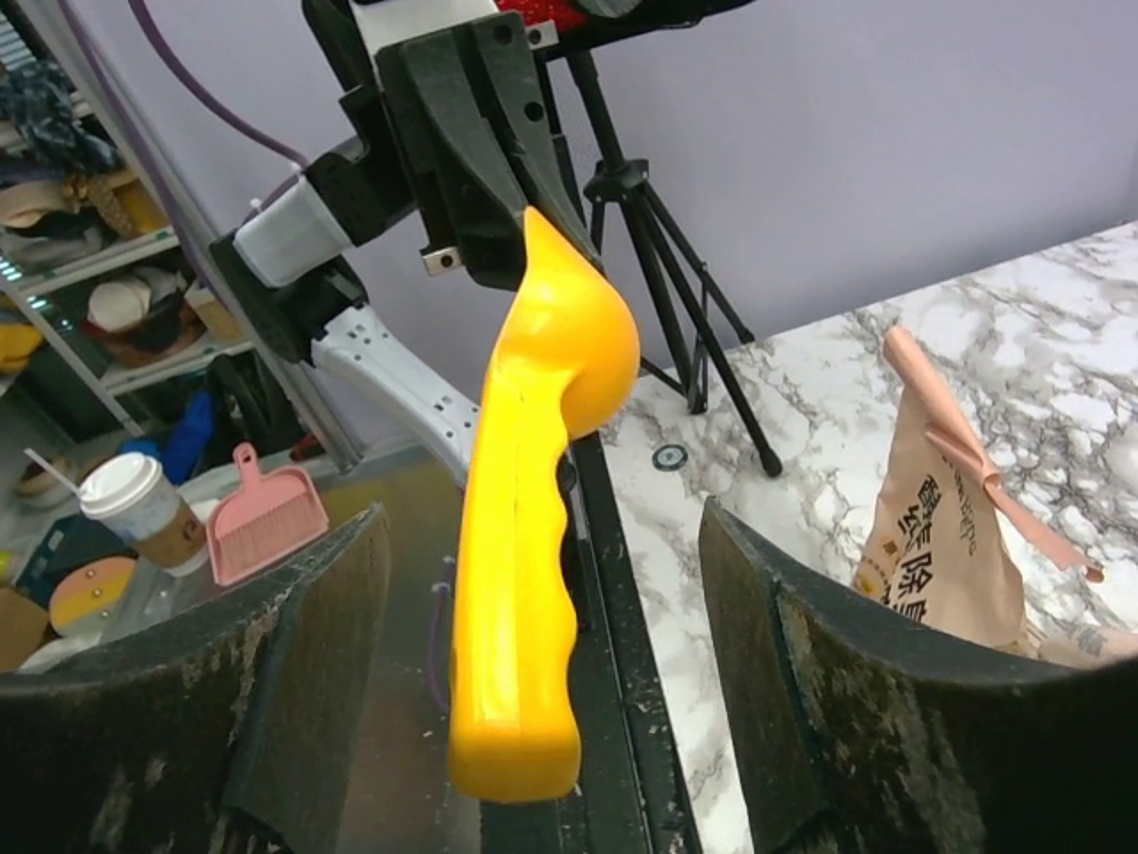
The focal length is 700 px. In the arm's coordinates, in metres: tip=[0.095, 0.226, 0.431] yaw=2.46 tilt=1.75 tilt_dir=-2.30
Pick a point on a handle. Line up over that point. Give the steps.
Handle: at (516, 739)
Going straight down, the gripper lands: below the image
Offset right in the image ~ -0.003 m
Offset up in the image ~ -0.049 m (measured parallel to the ground, though from here the point appears above the landing spot)
Image right, in the arm's axes = (cos(yaw), sin(yaw)) = (cos(2.46), sin(2.46)) = (-0.777, 0.630)
Image up, in the arm's axes = (-sin(yaw), cos(yaw)) = (-0.630, -0.777)
Move = offset right * image right + offset up * image up = -0.003 * (-0.777, 0.630) + (-0.049) * (-0.630, -0.777) = (0.033, 0.036) m
Goal = tip + move = (0.095, 0.226) + (0.033, 0.036) = (0.128, 0.262) m
Length of the move = sqrt(0.033**2 + 0.036**2) = 0.049 m
Lined up already (within 0.02 m)? 0.049 >= 0.02, so no
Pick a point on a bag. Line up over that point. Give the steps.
Bag: at (937, 564)
Going straight down, the gripper lands: below the image
Offset right in the image ~ 0.139 m
Offset up in the image ~ 0.123 m
Image right, in the arm's axes = (cos(yaw), sin(yaw)) = (cos(2.46), sin(2.46)) = (-0.777, 0.630)
Image up, in the arm's axes = (-sin(yaw), cos(yaw)) = (-0.630, -0.777)
Move = offset right * image right + offset up * image up = 0.139 * (-0.777, 0.630) + 0.123 * (-0.630, -0.777) = (-0.185, -0.008) m
Goal = tip + move = (0.095, 0.226) + (-0.185, -0.008) = (-0.090, 0.218) m
Length of the move = sqrt((-0.185)**2 + (-0.008)**2) = 0.185 m
Lined up already (within 0.02 m)? 0.185 >= 0.02, so no
